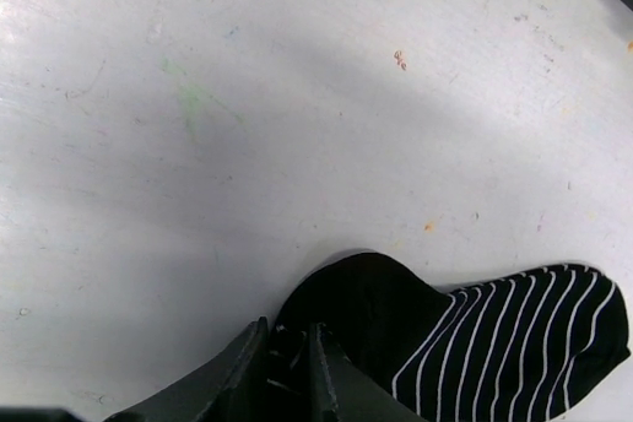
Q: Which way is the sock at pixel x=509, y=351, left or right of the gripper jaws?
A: right
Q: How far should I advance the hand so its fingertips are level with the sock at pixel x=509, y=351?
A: 0.024 m
